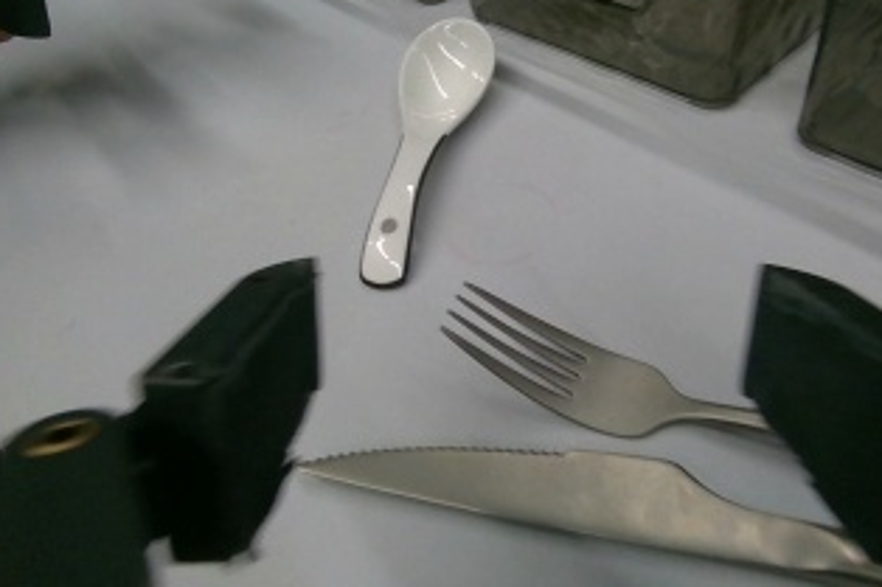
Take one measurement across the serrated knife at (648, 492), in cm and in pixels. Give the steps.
Actual span: about 1.9 cm
Opposite edges: (639, 543), (655, 461)
Apparent span = sqrt((655 - 639)^2 + (543 - 461)^2) = 84 px
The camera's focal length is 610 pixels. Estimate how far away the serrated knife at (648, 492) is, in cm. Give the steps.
Distance from the camera = focal length * actual span / apparent span = 610 * 1.9 / 84 = 13.8 cm
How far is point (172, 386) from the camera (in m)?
0.061
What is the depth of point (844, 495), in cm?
7.5
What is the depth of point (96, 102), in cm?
34.4
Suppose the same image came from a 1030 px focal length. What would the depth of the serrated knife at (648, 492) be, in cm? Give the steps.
Distance from the camera = focal length * actual span / apparent span = 1030 * 1.9 / 84 = 23.3 cm
